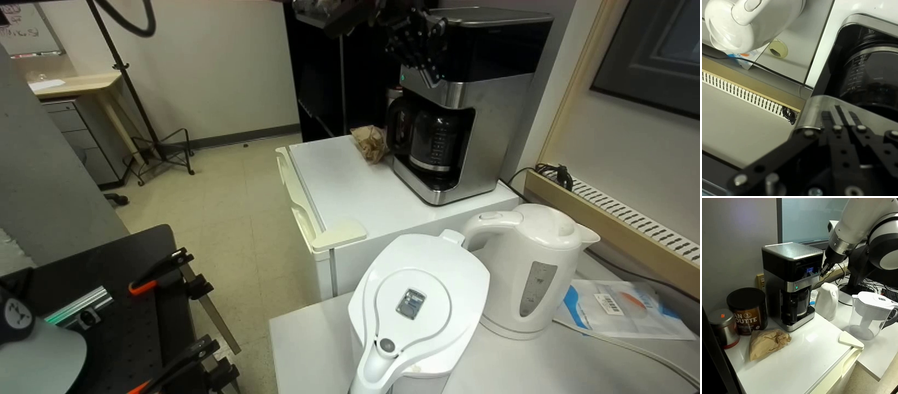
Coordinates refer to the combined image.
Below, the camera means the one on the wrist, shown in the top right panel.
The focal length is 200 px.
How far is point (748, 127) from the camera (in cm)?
59.7
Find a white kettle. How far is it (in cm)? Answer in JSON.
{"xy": [744, 20], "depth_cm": 33.9}
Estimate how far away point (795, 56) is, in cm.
63.1
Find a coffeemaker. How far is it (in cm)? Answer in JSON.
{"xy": [887, 65], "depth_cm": 27.5}
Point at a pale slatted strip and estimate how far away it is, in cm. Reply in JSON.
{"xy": [713, 81], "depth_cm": 65.3}
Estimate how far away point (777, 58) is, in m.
0.662
